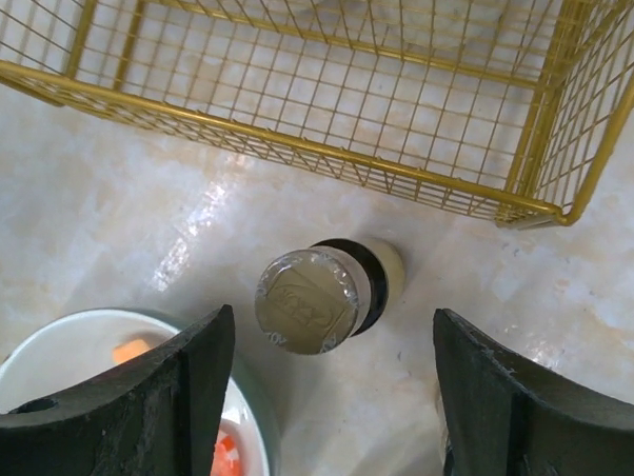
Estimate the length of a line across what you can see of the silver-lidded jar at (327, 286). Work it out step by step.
Real span: about 2.5 cm
Opposite edges: (308, 248), (352, 335)
Apparent span = sqrt((352 - 308)^2 + (335 - 248)^2) = 97 px
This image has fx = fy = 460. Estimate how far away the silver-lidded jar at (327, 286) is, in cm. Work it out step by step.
Distance from the camera = focal length * real span / apparent span = 460 * 2.5 / 97 = 11.9 cm
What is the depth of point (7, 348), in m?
0.305
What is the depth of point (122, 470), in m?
0.072
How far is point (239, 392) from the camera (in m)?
0.203
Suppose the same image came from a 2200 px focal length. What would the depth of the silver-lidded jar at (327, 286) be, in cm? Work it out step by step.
Distance from the camera = focal length * real span / apparent span = 2200 * 2.5 / 97 = 56.7 cm
